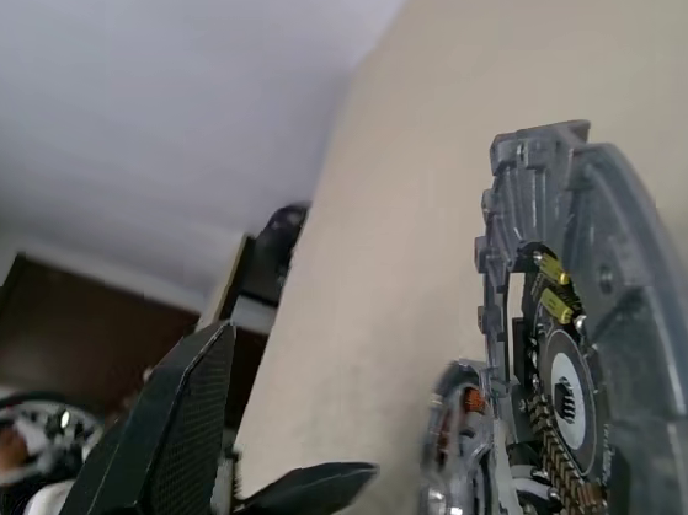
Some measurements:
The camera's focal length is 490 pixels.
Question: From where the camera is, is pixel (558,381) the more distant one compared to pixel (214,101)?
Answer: no

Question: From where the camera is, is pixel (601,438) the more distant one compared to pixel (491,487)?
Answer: no

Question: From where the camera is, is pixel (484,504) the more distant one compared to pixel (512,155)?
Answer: yes

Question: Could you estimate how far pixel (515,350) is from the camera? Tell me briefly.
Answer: Close to 11.4cm.

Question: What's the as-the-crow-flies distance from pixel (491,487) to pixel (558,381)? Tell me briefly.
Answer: About 4.6cm.

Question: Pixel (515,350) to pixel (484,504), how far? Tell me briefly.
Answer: Somewhere around 4.7cm.

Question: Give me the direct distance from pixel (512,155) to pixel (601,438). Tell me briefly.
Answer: Looks like 5.4cm.

